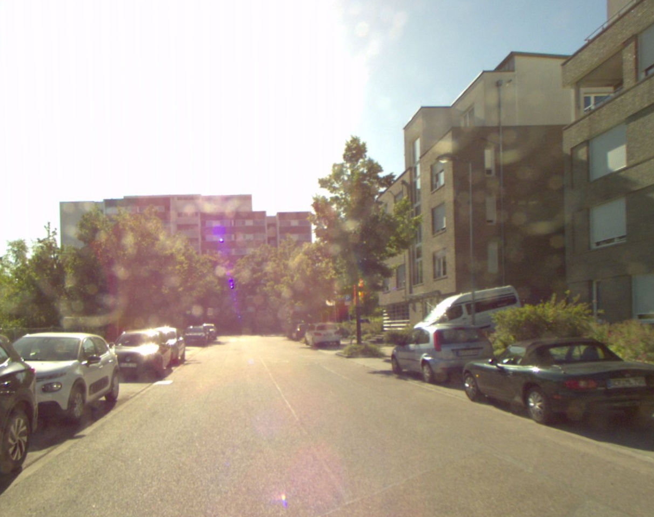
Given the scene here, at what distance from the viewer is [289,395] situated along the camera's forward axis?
11113mm

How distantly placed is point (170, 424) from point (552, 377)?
19.9 ft

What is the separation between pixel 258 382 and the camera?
1374 centimetres

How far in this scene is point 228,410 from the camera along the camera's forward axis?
9.19 metres

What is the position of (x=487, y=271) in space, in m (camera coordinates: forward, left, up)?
(31.31, -9.04, -0.97)

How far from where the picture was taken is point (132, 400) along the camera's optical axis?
418 inches

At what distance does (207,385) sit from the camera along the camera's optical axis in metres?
13.2

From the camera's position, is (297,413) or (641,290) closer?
(297,413)

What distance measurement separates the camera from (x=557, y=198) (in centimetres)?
3268

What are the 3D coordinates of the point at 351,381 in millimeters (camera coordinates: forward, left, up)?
(13992, -574, -3510)

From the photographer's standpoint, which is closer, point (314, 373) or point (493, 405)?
point (493, 405)

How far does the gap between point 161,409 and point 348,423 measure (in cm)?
404

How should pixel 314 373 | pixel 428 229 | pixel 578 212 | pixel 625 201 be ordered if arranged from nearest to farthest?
1. pixel 314 373
2. pixel 625 201
3. pixel 578 212
4. pixel 428 229

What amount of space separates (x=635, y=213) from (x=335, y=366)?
1254cm

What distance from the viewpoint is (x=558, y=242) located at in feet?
106

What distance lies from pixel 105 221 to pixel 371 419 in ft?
81.3

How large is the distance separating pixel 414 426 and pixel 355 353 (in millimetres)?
14534

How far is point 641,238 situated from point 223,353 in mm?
18799

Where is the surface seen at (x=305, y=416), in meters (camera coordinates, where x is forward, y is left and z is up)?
(8.63, 0.44, -2.84)

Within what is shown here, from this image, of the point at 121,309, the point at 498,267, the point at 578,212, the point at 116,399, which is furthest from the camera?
the point at 498,267

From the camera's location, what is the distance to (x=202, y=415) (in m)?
8.65

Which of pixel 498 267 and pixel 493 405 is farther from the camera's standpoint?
pixel 498 267

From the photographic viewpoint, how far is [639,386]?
7215mm
